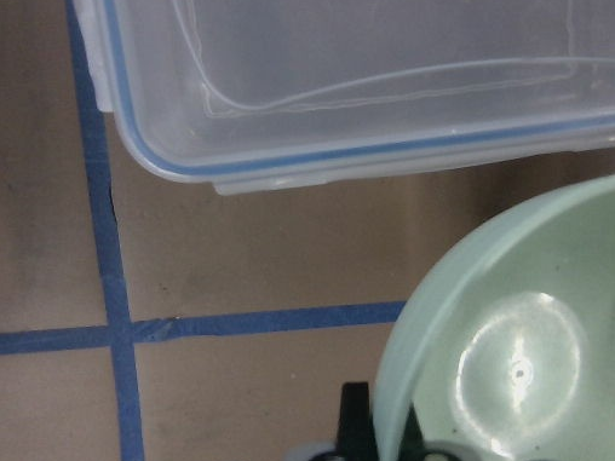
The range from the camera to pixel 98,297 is 25.3 centimeters.
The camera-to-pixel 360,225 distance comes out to 25.4 centimeters.
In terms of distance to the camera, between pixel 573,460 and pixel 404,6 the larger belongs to pixel 404,6.
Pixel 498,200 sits 25.5 centimeters from the camera.
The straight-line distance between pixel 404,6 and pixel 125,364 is 20.0 centimeters.
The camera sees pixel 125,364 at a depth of 26.0 centimeters.
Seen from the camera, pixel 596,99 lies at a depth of 24.9 centimeters.
